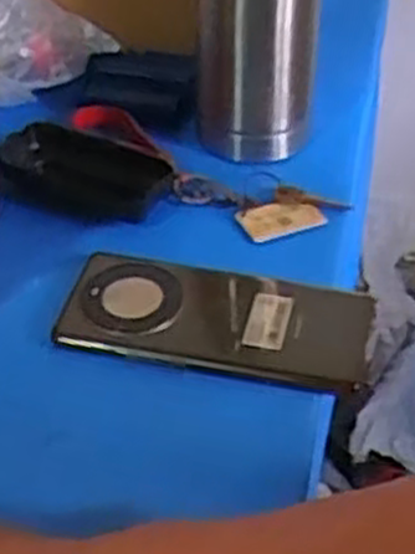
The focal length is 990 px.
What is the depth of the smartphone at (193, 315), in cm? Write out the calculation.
Edge pixels: (66, 298), (366, 345)
Actual size parallel to the image plane ~ 16.5 cm
Size in the image = sqrt((366 - 66)**2 + (345 - 298)**2) = 304 px
Depth = focal length * actual size / size in the image = 990 * 16.5 / 304 = 53.7 cm
